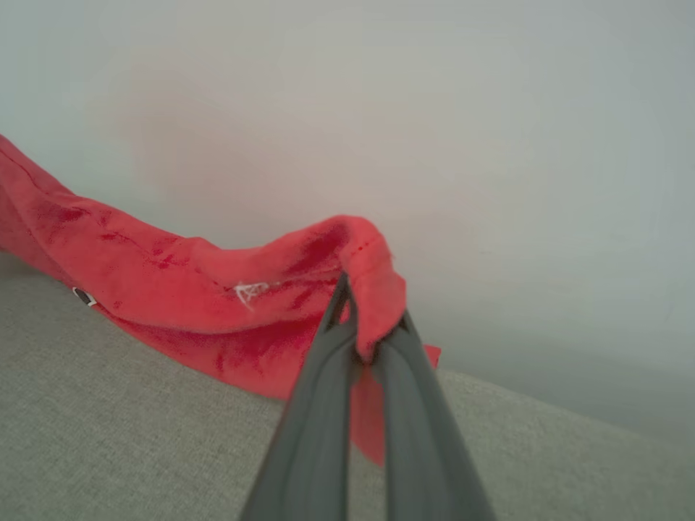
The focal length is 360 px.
### Camera distance of the point at x=83, y=140? Reply in plain English.
It's about 43.1 cm away.

### What distance is there between the point at x=83, y=140 and the point at x=601, y=201? Reply in plain English.
Somewhere around 54.9 cm.

### What's the spatial distance between the point at x=68, y=304 and the point at x=682, y=157? Reply in plain English.
Looks like 42.5 cm.

### What is the distance between the camera and the point at x=531, y=58? Reply in plain English.
I'd estimate 22.0 cm.

### From the camera's point of view, is the point at x=682, y=157 or the point at x=265, y=228 farther away? Reply in plain English.
The point at x=265, y=228 is the more distant one.

### Which has the larger distance to the camera, the point at x=347, y=137 or the point at x=68, y=304? Reply in plain English.
The point at x=347, y=137 is the farther one.

